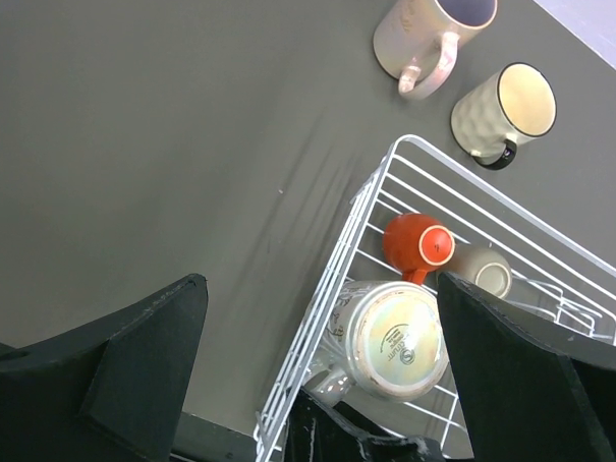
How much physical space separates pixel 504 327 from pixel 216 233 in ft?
1.052

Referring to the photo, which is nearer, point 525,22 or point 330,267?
point 330,267

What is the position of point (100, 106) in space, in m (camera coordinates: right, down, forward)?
(-0.190, -0.114, 0.366)

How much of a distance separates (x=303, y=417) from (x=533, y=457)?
213mm

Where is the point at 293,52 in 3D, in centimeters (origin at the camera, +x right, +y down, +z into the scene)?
(-1.6, -19.8, 44.1)

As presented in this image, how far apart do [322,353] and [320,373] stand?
0.015 m

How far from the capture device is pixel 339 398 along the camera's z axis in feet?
0.950

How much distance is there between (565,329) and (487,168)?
1.376ft

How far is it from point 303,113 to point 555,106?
0.956ft

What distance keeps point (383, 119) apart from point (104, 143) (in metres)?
0.297

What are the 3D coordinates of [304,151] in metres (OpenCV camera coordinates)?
(-0.003, -0.085, 0.427)

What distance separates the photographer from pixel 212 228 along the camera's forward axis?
1.252ft

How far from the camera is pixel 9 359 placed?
0.243 ft

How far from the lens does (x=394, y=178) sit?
454 millimetres

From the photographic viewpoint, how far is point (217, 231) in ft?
1.255

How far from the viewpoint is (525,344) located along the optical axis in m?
0.082

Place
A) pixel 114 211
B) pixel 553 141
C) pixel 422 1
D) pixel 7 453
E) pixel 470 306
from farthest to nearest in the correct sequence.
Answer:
pixel 553 141
pixel 422 1
pixel 114 211
pixel 470 306
pixel 7 453

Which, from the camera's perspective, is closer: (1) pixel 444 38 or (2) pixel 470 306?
(2) pixel 470 306

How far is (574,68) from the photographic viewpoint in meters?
0.605

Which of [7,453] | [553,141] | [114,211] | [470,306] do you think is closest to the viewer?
[7,453]

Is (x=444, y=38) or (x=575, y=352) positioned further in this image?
(x=444, y=38)

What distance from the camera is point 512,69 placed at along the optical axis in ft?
1.444

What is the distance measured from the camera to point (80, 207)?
348 millimetres
